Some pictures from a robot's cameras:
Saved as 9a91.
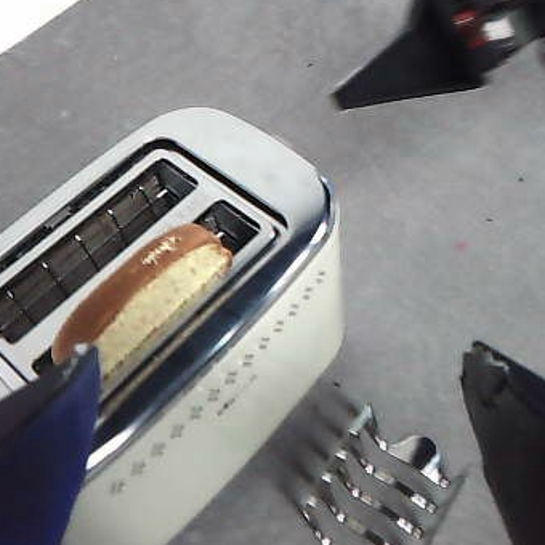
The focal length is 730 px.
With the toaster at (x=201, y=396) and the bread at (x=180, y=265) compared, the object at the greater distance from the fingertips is the toaster.
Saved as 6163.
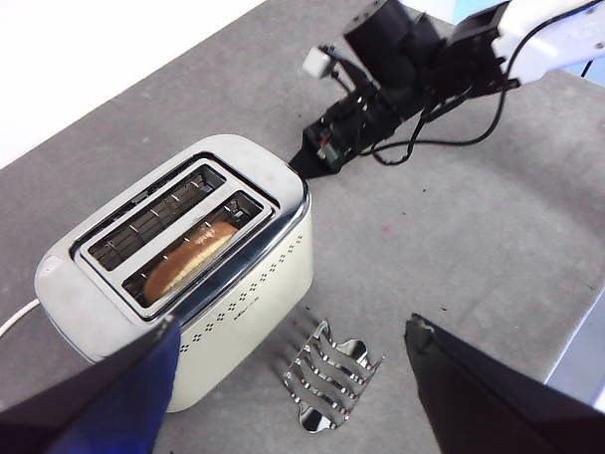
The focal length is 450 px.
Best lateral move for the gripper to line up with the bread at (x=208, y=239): left.
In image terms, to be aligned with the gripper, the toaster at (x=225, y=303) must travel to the right.
